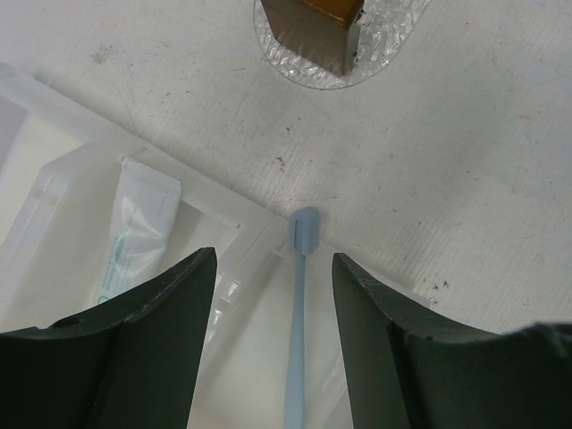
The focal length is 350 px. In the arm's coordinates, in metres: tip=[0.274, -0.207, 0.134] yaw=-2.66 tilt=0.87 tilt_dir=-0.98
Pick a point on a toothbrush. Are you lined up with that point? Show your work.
Toothbrush: pixel (305, 219)
Going straight down, the gripper lands at: (292, 244)
Gap right in the image ≈ 0.008 m
Gap up in the image ≈ 0.016 m
Image right, in the arm's axes = (cos(yaw), sin(yaw)) = (cos(-2.66), sin(-2.66)) = (-0.886, -0.463)
Image up, in the arm's axes = (-sin(yaw), cos(yaw)) = (0.463, -0.886)
Move = gap right · image right + gap up · image up = 0.008 · (-0.886, -0.463) + 0.016 · (0.463, -0.886) = (0.000, -0.018) m
Target = tip + move = (0.274, -0.207) + (0.000, -0.018) = (0.274, -0.225) m
Length of the move = √(0.000² + (-0.018)²) = 0.018 m
Lined up (within 0.02 m)? 0.018 < 0.02, so yes
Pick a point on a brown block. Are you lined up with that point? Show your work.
Brown block: pixel (316, 29)
Going straight down, the gripper lands at: (292, 244)
Gap right in the image ≈ 0.015 m
Gap up in the image ≈ 0.123 m
Image right, in the arm's axes = (cos(yaw), sin(yaw)) = (cos(-2.66), sin(-2.66)) = (-0.886, -0.463)
Image up, in the arm's axes = (-sin(yaw), cos(yaw)) = (0.463, -0.886)
Move = gap right · image right + gap up · image up = 0.015 · (-0.886, -0.463) + 0.123 · (0.463, -0.886) = (0.044, -0.116) m
Target = tip + move = (0.274, -0.207) + (0.044, -0.116) = (0.318, -0.323) m
Length of the move = √(0.044² + (-0.116)²) = 0.124 m
Lined up (within 0.02 m)? 0.124 ≥ 0.02, so no
